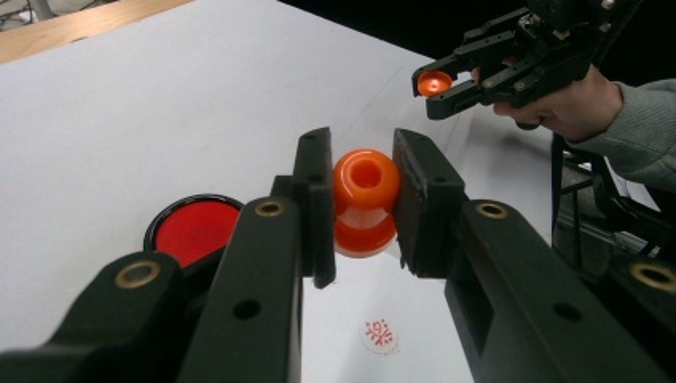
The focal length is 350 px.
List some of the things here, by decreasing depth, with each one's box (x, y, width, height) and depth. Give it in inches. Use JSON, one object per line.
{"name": "red ink pad", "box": [143, 195, 99, 73], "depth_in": 8.6}
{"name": "white paper", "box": [303, 254, 171, 129], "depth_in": 8.3}

